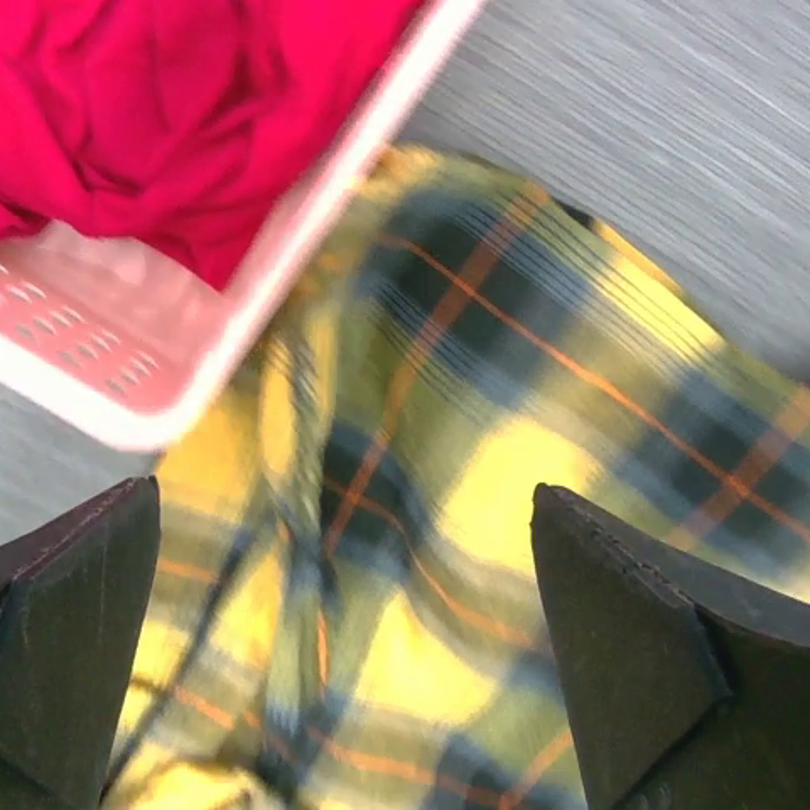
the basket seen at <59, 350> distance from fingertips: 10.8 centimetres
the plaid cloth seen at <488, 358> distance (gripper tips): 11.0 centimetres
